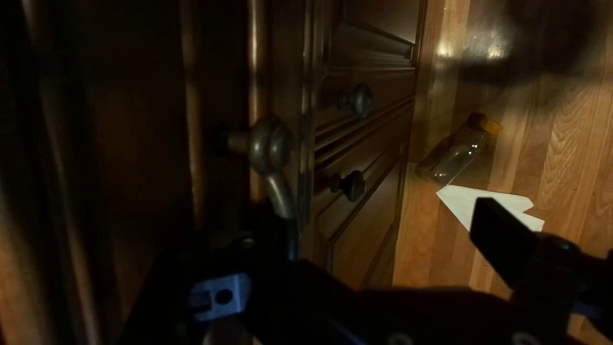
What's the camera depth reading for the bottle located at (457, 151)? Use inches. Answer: Roughly 33.0 inches
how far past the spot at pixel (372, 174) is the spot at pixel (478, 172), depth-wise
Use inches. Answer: Roughly 14.4 inches
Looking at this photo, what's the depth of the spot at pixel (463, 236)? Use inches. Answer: Roughly 36.0 inches
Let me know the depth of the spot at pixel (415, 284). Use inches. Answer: Roughly 39.7 inches
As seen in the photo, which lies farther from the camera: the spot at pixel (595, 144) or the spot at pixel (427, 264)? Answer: The spot at pixel (427, 264)
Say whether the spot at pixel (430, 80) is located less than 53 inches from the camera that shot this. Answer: Yes
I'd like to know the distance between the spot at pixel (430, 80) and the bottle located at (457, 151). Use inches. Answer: Roughly 7.2 inches
